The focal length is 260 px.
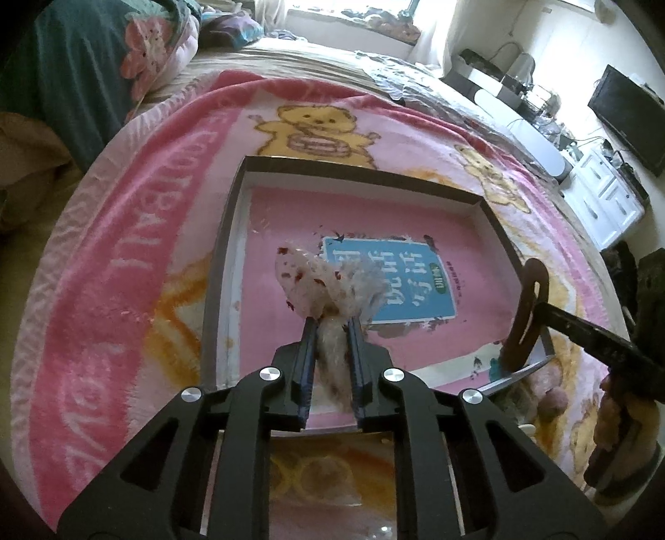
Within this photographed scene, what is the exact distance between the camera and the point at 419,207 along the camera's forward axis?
0.288m

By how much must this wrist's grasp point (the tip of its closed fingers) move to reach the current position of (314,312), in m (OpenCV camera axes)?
(-0.008, -0.012, -0.007)

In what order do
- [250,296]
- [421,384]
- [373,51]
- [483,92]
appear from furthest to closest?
1. [373,51]
2. [483,92]
3. [250,296]
4. [421,384]

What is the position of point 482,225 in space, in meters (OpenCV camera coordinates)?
(0.197, -0.052, 0.290)

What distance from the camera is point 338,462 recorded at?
11.8 centimetres

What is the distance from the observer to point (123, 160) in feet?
0.678

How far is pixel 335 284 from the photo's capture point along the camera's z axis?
12.5 cm

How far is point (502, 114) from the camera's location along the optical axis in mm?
1426

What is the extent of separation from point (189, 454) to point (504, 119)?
227.5 cm

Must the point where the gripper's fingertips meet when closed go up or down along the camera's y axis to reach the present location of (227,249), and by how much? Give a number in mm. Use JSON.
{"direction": "up", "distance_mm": 46}

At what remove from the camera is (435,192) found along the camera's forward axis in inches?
11.02

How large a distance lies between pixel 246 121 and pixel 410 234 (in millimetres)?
282

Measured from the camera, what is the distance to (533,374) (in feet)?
0.656

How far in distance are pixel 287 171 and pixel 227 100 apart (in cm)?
24.4

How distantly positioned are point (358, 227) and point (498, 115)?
2131mm

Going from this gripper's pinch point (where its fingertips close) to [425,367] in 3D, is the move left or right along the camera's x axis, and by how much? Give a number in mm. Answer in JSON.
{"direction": "right", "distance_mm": 73}

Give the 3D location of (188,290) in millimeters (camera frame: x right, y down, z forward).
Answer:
(-109, 20, 172)

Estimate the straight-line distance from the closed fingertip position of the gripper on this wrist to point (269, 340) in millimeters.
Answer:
58

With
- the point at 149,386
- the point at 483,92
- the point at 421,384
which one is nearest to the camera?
the point at 421,384

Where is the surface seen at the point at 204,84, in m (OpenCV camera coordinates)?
(-0.228, -0.323, 0.333)

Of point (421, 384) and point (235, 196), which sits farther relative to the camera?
point (235, 196)

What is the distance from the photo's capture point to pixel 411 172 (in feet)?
1.124

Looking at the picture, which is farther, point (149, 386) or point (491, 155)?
point (491, 155)

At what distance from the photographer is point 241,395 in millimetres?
65

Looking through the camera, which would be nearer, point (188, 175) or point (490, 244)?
point (188, 175)

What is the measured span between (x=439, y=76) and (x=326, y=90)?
230.9cm

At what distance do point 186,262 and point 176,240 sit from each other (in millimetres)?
26
